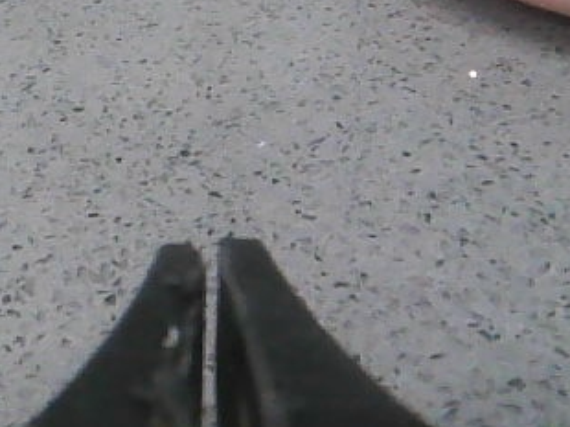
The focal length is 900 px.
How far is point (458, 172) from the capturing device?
0.209m

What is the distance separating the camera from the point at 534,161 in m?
0.212

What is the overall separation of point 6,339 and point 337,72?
4.43 inches

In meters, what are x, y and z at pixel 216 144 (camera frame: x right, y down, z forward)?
(-0.016, -0.016, 0.217)

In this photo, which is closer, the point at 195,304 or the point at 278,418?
the point at 278,418

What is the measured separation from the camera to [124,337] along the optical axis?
3.45 inches

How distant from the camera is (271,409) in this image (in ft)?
0.249

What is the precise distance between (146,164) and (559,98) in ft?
0.338

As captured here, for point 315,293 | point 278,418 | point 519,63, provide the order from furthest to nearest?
point 519,63, point 315,293, point 278,418

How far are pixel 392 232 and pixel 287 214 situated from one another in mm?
22

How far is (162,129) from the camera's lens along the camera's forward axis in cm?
22.2

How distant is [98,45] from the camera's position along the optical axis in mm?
252

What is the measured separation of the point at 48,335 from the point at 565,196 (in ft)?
0.368

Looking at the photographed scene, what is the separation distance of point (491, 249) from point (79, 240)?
0.279 feet

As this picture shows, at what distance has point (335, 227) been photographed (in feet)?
0.643

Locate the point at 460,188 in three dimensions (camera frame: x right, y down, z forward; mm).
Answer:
(38, -6, 205)

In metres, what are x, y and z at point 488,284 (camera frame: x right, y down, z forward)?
(0.039, 0.013, 0.184)

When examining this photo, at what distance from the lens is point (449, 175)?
0.208 m

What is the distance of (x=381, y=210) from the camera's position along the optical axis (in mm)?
200

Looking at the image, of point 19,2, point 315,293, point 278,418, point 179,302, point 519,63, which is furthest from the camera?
point 19,2

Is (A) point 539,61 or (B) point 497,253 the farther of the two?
(A) point 539,61

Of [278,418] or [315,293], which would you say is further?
[315,293]
